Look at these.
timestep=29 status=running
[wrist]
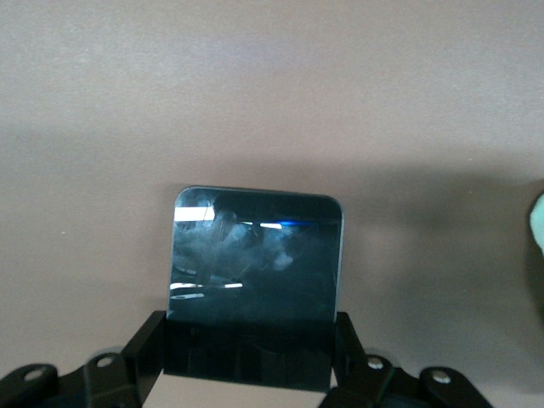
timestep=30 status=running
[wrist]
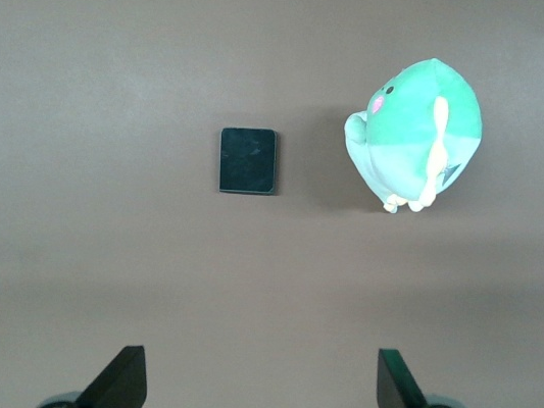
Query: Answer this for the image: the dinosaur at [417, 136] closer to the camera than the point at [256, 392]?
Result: yes
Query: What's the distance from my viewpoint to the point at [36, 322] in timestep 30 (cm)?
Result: 58.4
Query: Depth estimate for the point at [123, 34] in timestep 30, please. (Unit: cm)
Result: 52.0
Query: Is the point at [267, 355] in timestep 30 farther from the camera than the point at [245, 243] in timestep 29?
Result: yes
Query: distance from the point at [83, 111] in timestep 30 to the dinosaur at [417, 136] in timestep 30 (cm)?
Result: 43.0
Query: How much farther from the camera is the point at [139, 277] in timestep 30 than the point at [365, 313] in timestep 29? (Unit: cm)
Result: 38.3
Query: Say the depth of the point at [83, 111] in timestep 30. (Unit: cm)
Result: 53.7
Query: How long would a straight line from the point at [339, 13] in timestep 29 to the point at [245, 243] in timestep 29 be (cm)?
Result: 10.9
